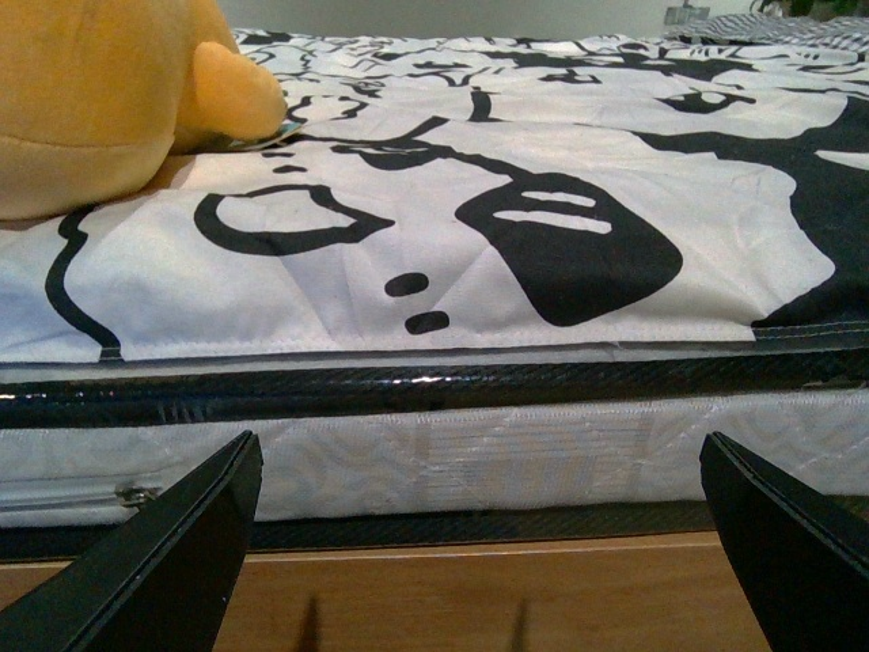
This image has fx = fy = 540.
forward gap from the jaw tips along the gripper's pointing direction to the mattress at (436, 447) ... 3.0 inches.
the mattress at (436, 447) lateral position vs fingertips ... Left 0.3 inches.
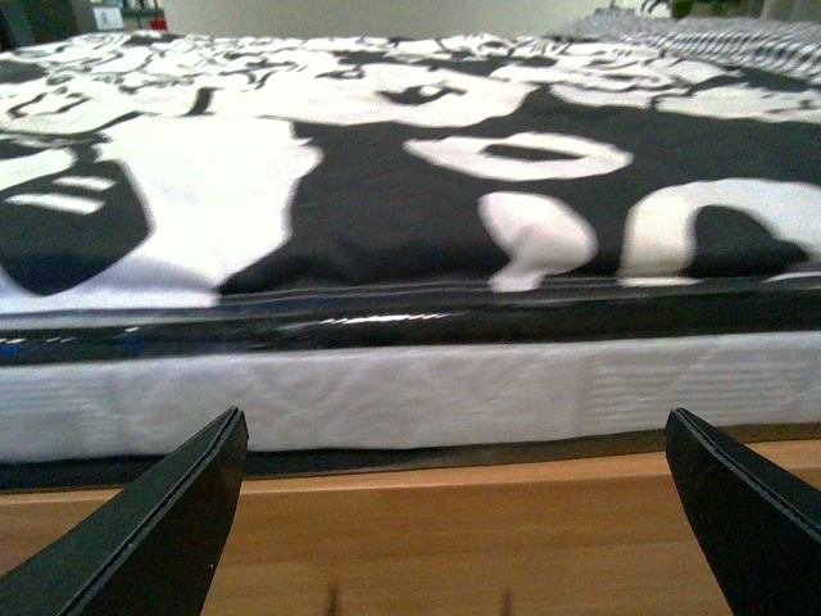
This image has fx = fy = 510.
forward gap from the jaw tips along the gripper's pointing direction to the wooden frame rail at (449, 539) ... 2.5 inches.
